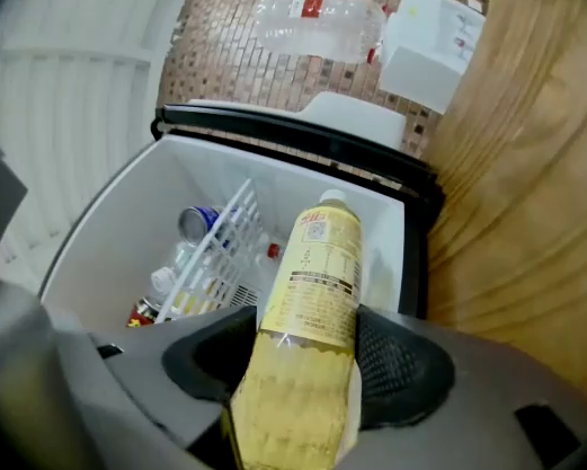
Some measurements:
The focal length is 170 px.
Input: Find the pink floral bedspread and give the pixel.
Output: This photo doesn't show any pink floral bedspread.
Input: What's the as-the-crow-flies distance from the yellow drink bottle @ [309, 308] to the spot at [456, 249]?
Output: about 17.2 centimetres
